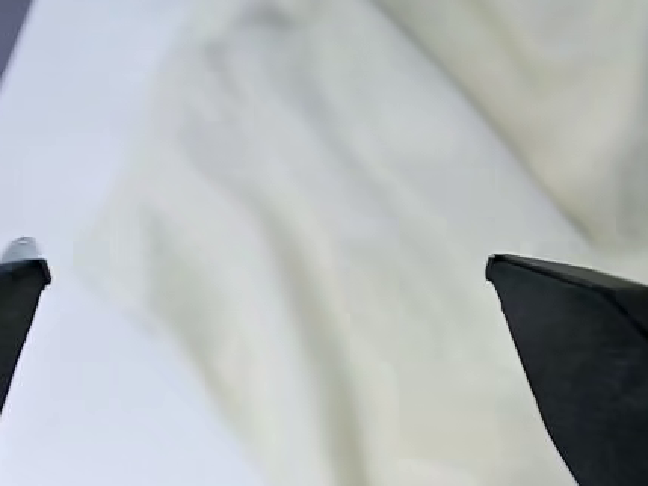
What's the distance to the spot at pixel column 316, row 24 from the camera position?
~29 centimeters.
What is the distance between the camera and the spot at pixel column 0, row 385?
~8 centimeters.
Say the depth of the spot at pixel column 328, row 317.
~20 centimeters.
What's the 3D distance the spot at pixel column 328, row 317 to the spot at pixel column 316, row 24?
~19 centimeters.
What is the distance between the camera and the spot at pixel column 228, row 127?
~30 centimeters.
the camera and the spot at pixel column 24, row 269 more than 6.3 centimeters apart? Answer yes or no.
Yes.
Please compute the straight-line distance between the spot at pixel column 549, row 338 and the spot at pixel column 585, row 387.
~1 centimeter.
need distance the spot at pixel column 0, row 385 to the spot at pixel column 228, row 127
~24 centimeters.
